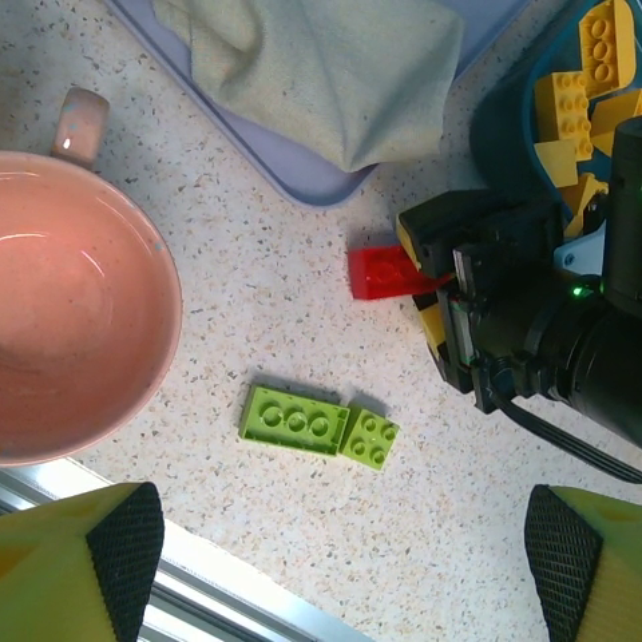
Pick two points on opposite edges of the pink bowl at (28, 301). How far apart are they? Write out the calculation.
True size ≈ 11.4 cm
Edges: (46, 157), (46, 460)
Size in pixels = 460 - 157 = 303 px
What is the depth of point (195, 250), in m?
0.292
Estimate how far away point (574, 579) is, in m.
0.076
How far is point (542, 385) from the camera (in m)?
0.227
